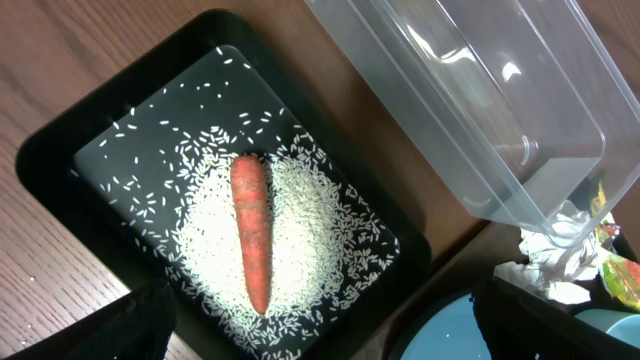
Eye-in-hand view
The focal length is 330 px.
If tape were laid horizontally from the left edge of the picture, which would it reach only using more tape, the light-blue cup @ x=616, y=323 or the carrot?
the light-blue cup
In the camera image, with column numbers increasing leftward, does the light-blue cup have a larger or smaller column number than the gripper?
smaller
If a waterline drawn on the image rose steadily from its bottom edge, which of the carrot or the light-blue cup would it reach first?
the light-blue cup
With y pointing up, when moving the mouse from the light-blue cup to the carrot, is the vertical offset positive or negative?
positive
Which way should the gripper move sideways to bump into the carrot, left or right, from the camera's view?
left
